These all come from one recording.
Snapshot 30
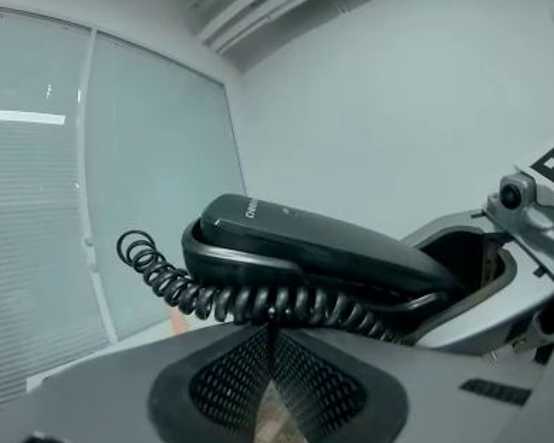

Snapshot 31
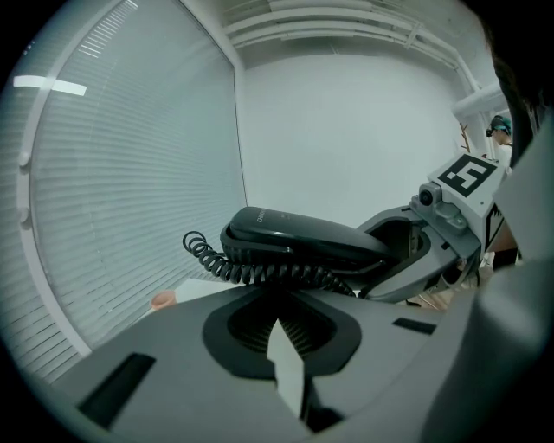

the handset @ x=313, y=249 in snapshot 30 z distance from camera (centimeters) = 10.5
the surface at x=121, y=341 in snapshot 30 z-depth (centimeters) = 69.7
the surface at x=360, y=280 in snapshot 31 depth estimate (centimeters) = 11.0
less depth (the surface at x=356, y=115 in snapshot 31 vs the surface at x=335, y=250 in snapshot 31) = surface at x=335, y=250 in snapshot 31
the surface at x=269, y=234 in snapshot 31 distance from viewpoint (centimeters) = 10.2
